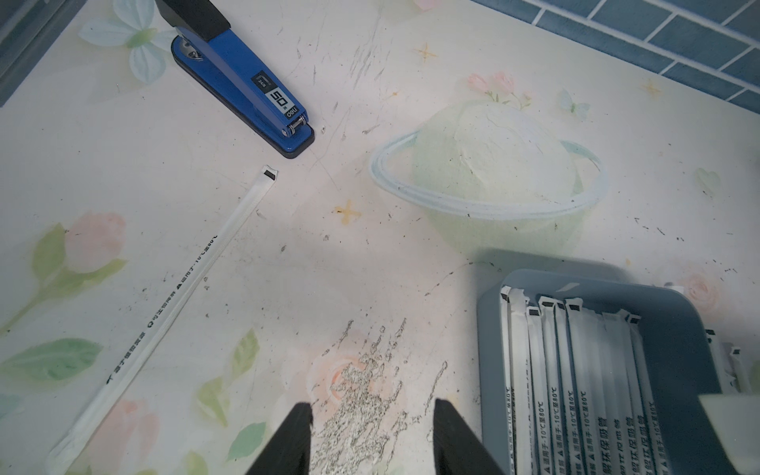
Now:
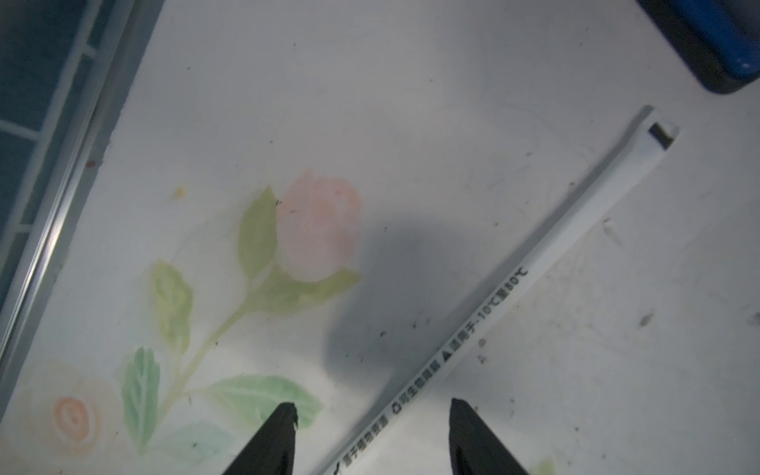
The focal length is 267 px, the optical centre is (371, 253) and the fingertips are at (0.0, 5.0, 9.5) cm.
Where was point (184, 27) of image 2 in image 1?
out of view
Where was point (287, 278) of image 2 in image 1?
[73, 273]
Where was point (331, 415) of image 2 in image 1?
[109, 351]
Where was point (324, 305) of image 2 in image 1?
[102, 283]
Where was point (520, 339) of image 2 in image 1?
[225, 271]
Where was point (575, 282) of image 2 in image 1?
[248, 239]
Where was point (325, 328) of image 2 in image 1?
[103, 297]
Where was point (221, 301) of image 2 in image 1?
[14, 300]
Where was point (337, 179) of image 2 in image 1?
[109, 213]
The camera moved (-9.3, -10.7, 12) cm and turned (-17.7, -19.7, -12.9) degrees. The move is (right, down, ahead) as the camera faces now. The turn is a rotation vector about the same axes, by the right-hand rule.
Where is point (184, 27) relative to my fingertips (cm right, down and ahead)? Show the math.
Match in image 1: out of view, so can't triangulate
Depth ~ 12.5 cm
Right of the camera ~ -8.8 cm
Down from the camera ~ -9.9 cm
From the fingertips = (right, down, depth) - fingertips = (-8.8, -9.9, 12.5) - (0.0, 5.0, 9.5) = (-8.8, -14.9, 3.0) cm
Between the fingers? no
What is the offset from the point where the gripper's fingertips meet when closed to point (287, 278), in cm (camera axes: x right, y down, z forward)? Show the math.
Match in image 1: (73, 273)
Lens distortion: small
With the camera's turn undone = (73, 273) rotated by (17.7, 19.7, 12.9) degrees = (227, 149)
Shift in y = 149 - 278 = -129 px
Pixels from centre = 149 - 253 = -104 px
Depth = (focal length * move down - pixels from centre * move ahead) / shift = (267 * (-10.7) - (-104) * 12) / (-129) = (-2856.9 - (-1248)) / (-129) = -1608.9 / (-129) = 12.5 cm
Right of the camera = (x - centre x) * depth / focal length = (287 - 371) * 12.5 / 267 = -3.9 cm
Down from the camera = (y - centre y) * depth / focal length = (278 - 253) * 12.5 / 267 = 1.2 cm
From the fingertips = (right, down, depth) - fingertips = (-3.9, 1.2, 12.5) - (0.0, 5.0, 9.5) = (-3.9, -3.8, 3.0) cm
Between the fingers? no
